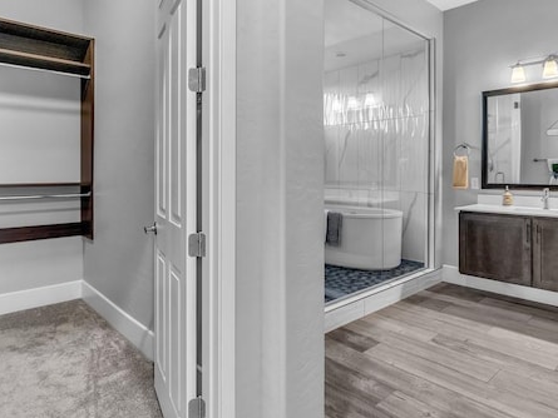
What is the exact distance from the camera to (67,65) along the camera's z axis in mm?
3073

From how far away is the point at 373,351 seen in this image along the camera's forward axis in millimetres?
2485

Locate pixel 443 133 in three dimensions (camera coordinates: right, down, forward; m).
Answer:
(1.74, -0.81, 3.89)

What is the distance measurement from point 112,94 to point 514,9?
11.9 feet

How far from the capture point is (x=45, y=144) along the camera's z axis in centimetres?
330

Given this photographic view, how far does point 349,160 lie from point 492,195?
4.79 feet

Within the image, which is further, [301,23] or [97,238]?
[97,238]

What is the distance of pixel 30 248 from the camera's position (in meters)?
3.28

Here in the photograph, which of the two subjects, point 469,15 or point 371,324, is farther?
point 469,15

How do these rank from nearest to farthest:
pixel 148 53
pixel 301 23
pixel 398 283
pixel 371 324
pixel 301 23 < pixel 148 53 < pixel 371 324 < pixel 398 283

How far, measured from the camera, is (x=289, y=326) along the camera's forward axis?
1.41m

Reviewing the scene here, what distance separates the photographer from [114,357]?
2.43m

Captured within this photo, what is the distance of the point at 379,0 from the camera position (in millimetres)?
3095

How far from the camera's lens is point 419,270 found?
3.83 meters

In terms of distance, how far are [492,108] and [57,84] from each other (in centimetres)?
398

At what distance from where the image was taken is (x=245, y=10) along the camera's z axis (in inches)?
53.6

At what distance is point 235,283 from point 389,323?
1943mm

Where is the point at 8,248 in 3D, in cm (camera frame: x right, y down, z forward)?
(-217, 31, 318)

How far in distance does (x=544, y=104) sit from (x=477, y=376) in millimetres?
2508

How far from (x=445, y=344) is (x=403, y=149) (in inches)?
79.0

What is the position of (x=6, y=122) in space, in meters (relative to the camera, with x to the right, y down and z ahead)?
(-2.17, -0.71, 3.11)

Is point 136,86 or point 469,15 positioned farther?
point 469,15

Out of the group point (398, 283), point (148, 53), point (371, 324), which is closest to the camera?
point (148, 53)
